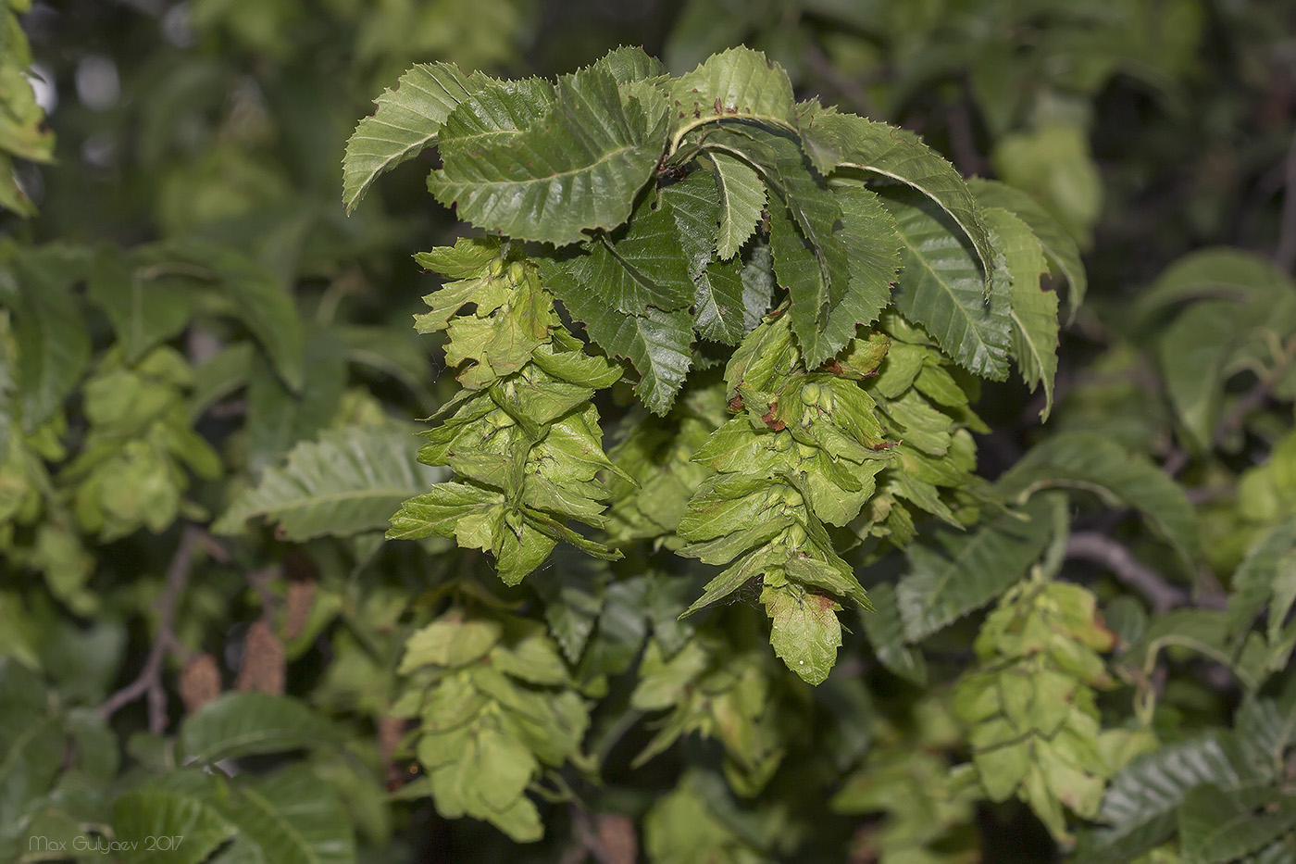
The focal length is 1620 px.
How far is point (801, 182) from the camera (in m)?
0.34
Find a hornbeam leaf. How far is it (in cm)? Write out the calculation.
Location: (560, 164)
Edges: (459, 213), (664, 117)
Apparent span = √((664 − 459)² + (213 − 117)²) = 226 px
Actual span ≈ 4.6 cm
Depth = focal length × actual span ÷ apparent span = 1620 × 4.6 ÷ 226 = 33.0 cm
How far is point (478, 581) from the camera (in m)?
0.41
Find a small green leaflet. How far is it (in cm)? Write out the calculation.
Location: (336, 485)
Edges: (211, 527), (437, 469)
Apparent span = √((437 − 211)² + (527 − 469)²) = 233 px
Actual span ≈ 6.5 cm
Depth = focal length × actual span ÷ apparent span = 1620 × 6.5 ÷ 233 = 45.2 cm
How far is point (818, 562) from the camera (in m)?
0.33
